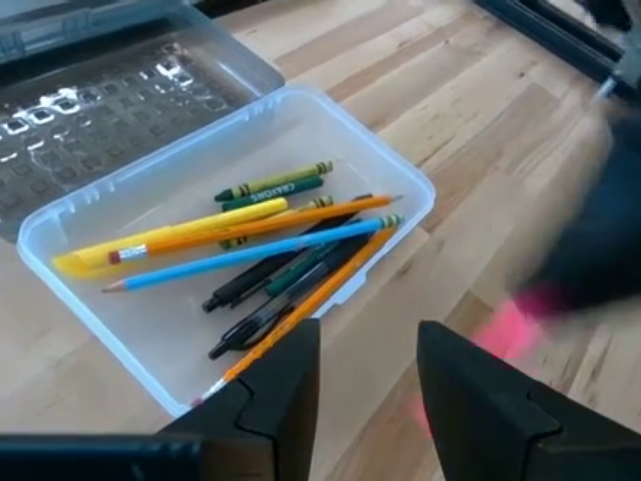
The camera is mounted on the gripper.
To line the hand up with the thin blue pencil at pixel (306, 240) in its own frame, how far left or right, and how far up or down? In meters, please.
You'd move 0.028m left and 0.032m down.
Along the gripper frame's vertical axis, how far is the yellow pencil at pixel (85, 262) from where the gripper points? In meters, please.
You'd move 0.030m down.
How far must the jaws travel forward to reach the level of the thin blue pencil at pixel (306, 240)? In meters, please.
Close to 0.187m.
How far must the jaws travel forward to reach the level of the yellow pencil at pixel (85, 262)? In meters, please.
Close to 0.141m.
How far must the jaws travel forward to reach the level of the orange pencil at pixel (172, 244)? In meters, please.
Close to 0.163m.
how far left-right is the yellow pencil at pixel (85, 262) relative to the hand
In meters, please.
It comes to 0.145m left.
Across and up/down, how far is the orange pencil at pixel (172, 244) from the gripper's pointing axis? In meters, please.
The gripper should go 0.105m left and 0.027m down.
